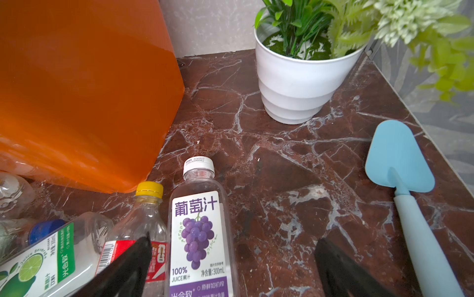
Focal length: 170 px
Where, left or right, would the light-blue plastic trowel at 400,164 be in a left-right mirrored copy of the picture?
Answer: left
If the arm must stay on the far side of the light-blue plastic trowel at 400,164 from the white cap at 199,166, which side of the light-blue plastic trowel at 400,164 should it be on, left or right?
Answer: right
